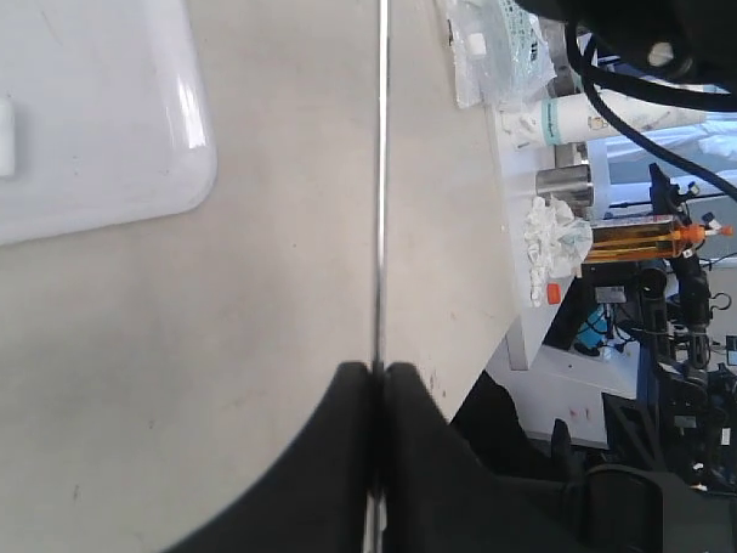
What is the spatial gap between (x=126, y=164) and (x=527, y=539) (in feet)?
0.771

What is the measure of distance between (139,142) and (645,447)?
1.523 m

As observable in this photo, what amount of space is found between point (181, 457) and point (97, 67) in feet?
0.559

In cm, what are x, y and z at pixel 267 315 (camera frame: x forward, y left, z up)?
(33.4, 5.6, -2.1)

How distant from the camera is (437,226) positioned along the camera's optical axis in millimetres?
578

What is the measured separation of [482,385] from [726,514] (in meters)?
0.635

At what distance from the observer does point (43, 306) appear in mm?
219

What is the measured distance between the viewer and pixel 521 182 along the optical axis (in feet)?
2.919

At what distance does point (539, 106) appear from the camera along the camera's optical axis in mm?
814

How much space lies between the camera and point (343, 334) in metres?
0.404

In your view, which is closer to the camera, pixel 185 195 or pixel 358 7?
pixel 185 195

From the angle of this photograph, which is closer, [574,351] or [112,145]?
[112,145]

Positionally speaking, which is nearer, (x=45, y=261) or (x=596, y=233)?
(x=45, y=261)

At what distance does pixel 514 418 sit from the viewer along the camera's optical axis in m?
1.064

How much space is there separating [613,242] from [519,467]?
1.584ft

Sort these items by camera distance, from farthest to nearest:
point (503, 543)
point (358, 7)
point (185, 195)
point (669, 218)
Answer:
point (669, 218)
point (358, 7)
point (185, 195)
point (503, 543)

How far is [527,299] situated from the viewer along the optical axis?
0.878 metres

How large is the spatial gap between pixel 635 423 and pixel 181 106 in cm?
151.6

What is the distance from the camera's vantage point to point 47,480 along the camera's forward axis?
21.8 cm

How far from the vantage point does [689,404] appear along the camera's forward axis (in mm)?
1541

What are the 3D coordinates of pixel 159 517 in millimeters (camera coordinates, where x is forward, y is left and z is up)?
(261, 88, -101)

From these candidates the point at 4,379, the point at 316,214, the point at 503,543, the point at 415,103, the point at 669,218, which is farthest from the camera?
the point at 669,218

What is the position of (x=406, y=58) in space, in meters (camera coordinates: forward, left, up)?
(0.538, -0.034, 0.199)
